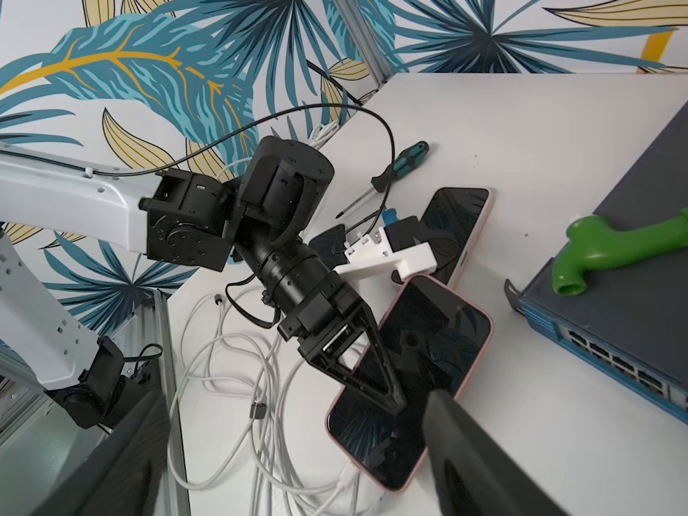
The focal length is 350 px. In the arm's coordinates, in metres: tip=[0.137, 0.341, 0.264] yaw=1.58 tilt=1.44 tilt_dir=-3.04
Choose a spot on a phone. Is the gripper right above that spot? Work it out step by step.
Phone: at (423, 346)
Where the gripper would land: below the image
Gap right in the image ≈ 0.004 m
Gap up in the image ≈ 0.127 m
Image right, in the arm's axes = (cos(yaw), sin(yaw)) = (cos(1.58), sin(1.58)) = (-0.009, 1.000)
Image up, in the arm's axes = (-sin(yaw), cos(yaw)) = (-1.000, -0.009)
Move = gap right × image right + gap up × image up = 0.004 × (-0.009, 1.000) + 0.127 × (-1.000, -0.009) = (-0.127, 0.003) m
Target = tip + move = (0.137, 0.341) + (-0.127, 0.003) = (0.010, 0.344) m
Length of the move = √((-0.127)² + 0.003²) = 0.127 m
Lined up (within 0.02 m)? 0.127 ≥ 0.02, so no
